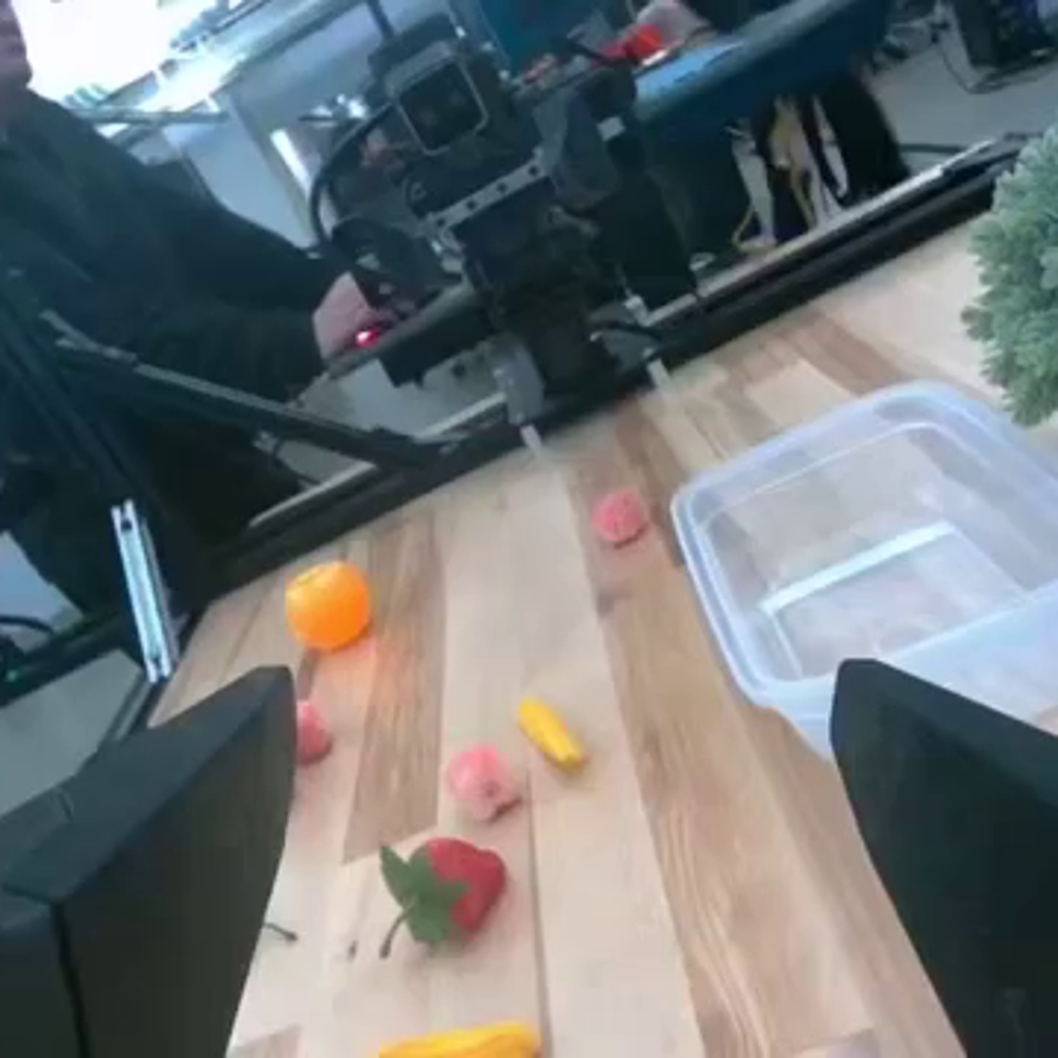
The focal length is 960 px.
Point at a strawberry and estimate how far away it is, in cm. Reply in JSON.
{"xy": [445, 883], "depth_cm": 32.5}
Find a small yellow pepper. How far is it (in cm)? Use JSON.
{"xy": [542, 721], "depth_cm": 40.4}
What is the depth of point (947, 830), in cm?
8.5
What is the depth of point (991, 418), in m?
0.35
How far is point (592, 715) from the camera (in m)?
0.41
